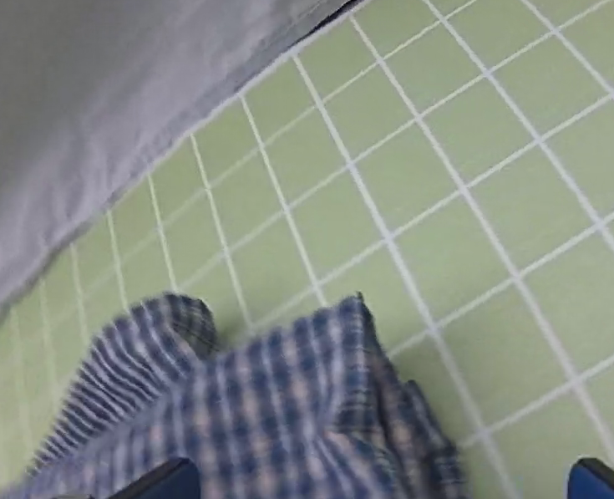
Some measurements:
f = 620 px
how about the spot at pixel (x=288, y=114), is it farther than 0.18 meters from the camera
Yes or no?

Yes.

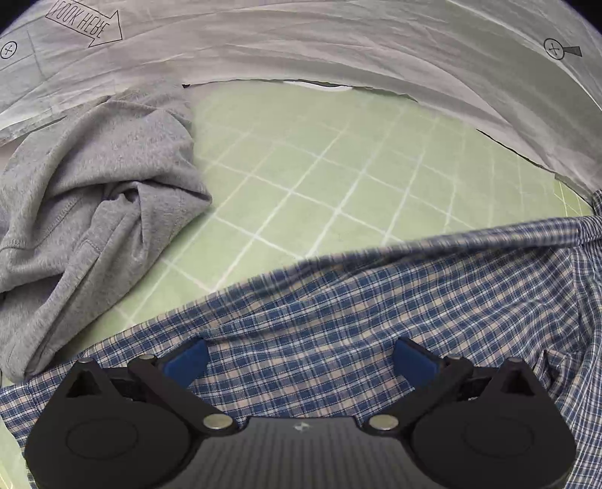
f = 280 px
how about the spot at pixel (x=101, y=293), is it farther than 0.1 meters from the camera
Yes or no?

Yes.

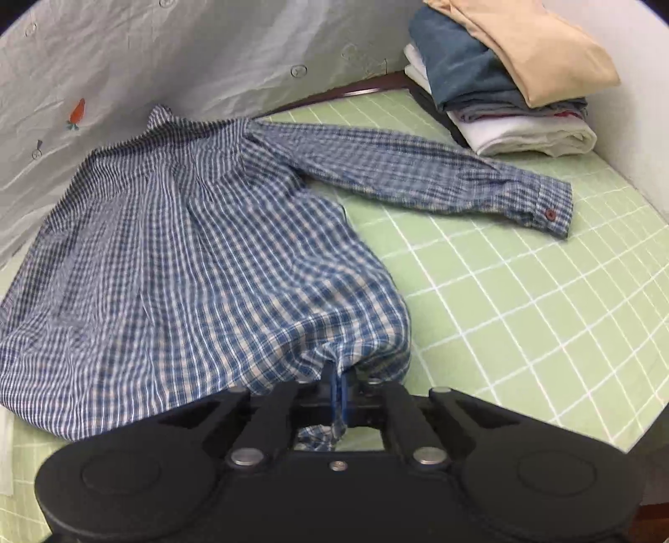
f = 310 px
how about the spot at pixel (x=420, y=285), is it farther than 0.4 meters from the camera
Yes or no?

No.

